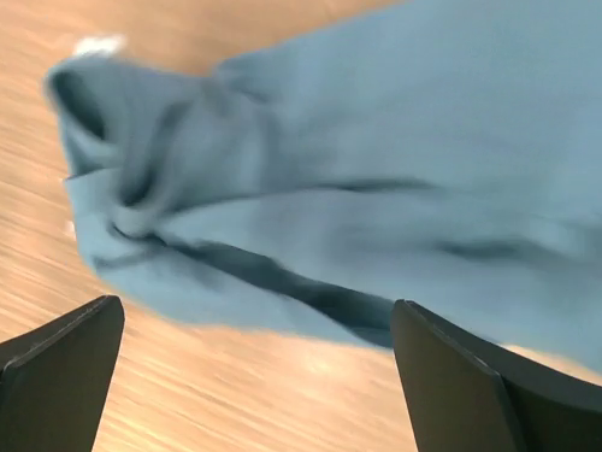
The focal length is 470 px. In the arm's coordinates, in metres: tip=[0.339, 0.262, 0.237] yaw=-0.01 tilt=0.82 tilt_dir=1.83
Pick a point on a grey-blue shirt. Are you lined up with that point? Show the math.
Grey-blue shirt: pixel (381, 178)
Going straight down, the gripper lands at: (333, 250)
Gap right in the image ≈ 0.031 m
Gap up in the image ≈ 0.052 m
Image right, in the arm's axes = (cos(yaw), sin(yaw)) = (cos(-0.01), sin(-0.01)) = (1.000, -0.010)
Image up, in the arm's axes = (-sin(yaw), cos(yaw)) = (0.010, 1.000)
Move = gap right × image right + gap up × image up = 0.031 × (1.000, -0.010) + 0.052 × (0.010, 1.000) = (0.032, 0.052) m
New position = tip + move = (0.339, 0.262) + (0.032, 0.052) = (0.371, 0.314) m
Distance to move = √(0.032² + 0.052²) = 0.061 m
Lined up (within 0.02 m)? 0.061 ≥ 0.02, so no
